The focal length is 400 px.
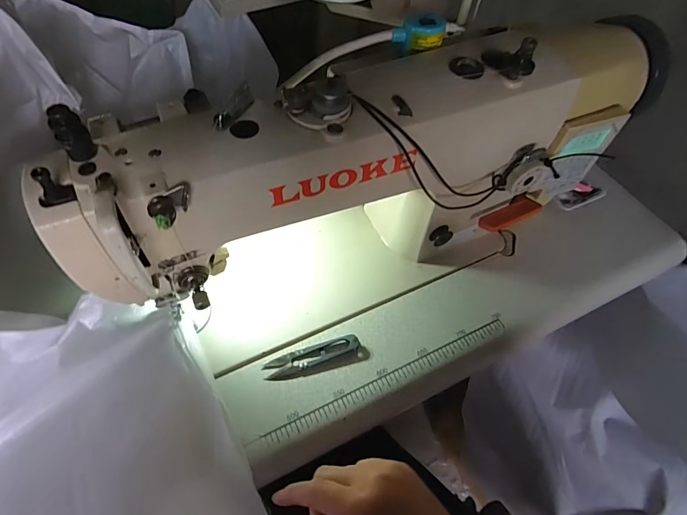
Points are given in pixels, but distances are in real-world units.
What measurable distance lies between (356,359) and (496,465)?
47.4cm

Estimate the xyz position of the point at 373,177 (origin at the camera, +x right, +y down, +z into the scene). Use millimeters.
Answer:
(24, -66, 329)

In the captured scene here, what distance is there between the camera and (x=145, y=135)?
281 mm

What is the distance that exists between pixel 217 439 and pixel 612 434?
22.89 inches

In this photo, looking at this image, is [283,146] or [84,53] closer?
[283,146]

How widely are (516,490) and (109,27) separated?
1.526 metres

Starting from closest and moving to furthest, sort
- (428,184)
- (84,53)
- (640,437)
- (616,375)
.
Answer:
(428,184) → (640,437) → (616,375) → (84,53)

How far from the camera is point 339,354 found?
0.423 m

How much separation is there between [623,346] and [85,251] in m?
0.729

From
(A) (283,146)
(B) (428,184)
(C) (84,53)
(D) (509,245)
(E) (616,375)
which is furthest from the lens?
(C) (84,53)

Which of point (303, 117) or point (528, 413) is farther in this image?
point (528, 413)

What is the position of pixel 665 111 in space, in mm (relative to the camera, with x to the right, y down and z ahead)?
(588, -268, 750)

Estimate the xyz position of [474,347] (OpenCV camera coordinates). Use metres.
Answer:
(0.145, 0.100, 0.448)

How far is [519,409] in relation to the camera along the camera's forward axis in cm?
65.1

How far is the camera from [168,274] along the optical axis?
1.048 feet

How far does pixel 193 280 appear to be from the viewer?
32.2cm

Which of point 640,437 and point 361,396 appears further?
point 640,437

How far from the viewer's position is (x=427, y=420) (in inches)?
45.70

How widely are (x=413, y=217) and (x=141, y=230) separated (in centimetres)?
27.9

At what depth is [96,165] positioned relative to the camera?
257 millimetres

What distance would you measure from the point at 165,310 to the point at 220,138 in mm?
236

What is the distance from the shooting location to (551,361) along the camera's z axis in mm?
655

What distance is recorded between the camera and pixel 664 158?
738mm
